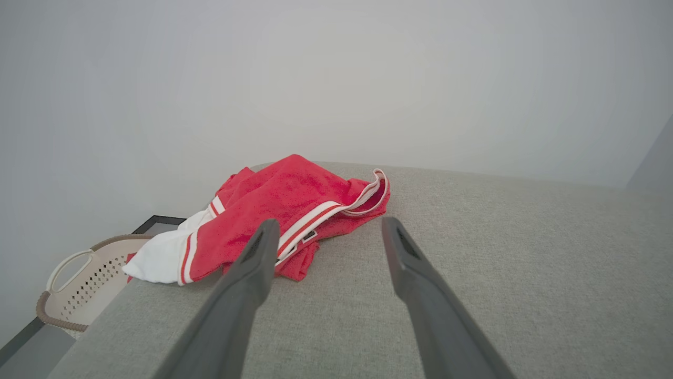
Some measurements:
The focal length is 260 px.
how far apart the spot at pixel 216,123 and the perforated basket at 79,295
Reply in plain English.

About 52.0 cm apart.

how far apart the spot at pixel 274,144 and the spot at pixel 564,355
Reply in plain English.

About 63.3 cm apart.

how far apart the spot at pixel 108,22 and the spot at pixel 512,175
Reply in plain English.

About 102.5 cm apart.

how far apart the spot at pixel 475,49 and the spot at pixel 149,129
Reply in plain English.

About 82.4 cm apart.

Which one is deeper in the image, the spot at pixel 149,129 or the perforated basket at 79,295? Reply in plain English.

The spot at pixel 149,129.

